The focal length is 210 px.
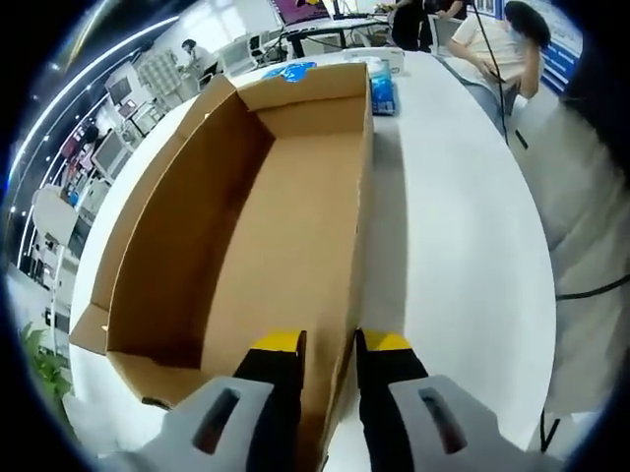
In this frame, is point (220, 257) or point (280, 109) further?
point (280, 109)

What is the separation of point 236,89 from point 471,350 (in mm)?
339

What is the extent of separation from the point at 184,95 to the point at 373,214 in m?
3.715

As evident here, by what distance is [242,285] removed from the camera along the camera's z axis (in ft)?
0.538

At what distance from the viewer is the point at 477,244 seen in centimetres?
14.2

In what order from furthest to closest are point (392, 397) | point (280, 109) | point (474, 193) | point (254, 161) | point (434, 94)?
point (434, 94), point (254, 161), point (280, 109), point (474, 193), point (392, 397)

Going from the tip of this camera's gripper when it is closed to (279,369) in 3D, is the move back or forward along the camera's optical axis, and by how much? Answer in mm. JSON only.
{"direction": "back", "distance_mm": 59}

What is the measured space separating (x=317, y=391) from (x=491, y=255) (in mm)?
174

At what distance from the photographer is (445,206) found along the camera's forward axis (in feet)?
0.537

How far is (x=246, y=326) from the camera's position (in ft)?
0.482

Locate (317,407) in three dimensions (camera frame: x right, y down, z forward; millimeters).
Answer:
(-7, 117, 110)

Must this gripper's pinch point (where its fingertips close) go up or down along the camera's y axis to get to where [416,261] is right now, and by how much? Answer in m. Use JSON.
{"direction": "up", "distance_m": 0.034}

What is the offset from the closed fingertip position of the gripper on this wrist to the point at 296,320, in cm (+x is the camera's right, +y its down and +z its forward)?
(-1.9, 0.8, 1.9)

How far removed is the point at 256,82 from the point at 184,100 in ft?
11.696

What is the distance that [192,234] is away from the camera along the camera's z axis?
0.158 metres

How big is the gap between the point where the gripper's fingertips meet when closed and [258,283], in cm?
6.7

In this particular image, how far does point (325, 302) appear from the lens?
5.74 inches

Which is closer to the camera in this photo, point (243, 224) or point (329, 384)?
point (329, 384)

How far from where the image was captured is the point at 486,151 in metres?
0.183

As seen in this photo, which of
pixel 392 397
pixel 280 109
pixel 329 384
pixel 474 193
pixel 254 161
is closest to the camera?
pixel 392 397

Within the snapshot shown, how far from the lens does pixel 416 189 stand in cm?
17.7

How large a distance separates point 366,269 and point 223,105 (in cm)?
21.9

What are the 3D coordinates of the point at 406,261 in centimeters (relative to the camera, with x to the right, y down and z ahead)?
(6.0, 1.6, 15.0)

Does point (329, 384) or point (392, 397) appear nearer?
point (392, 397)

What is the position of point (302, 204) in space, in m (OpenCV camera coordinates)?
(-0.022, -0.033, 0.189)

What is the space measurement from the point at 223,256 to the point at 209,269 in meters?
0.020

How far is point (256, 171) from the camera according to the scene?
22.5 cm
